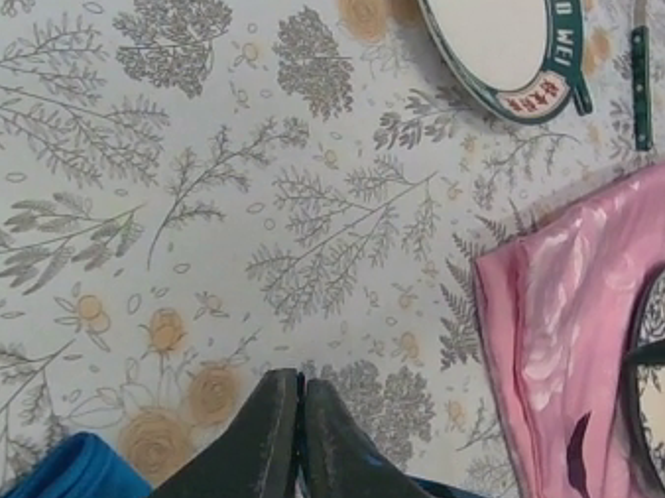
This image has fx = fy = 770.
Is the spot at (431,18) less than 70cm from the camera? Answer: Yes.
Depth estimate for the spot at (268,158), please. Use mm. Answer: Approx. 407mm.
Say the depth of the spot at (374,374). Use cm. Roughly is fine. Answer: Approx. 44cm.
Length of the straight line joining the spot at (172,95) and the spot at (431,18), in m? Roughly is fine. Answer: Approx. 0.19m.
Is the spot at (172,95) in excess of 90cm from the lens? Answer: No.
